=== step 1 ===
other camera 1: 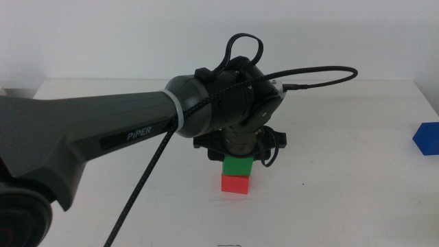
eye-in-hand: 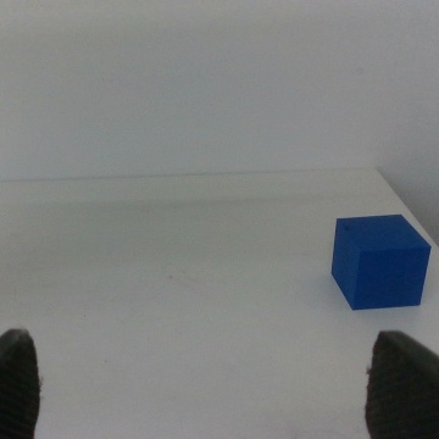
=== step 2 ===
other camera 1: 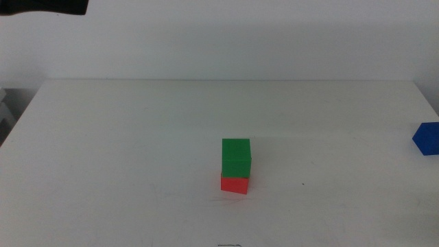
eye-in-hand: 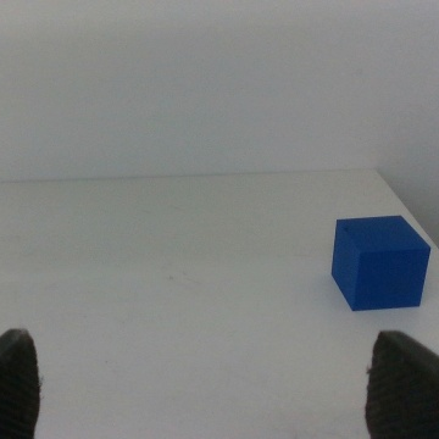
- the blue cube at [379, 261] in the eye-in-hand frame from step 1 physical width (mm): 69
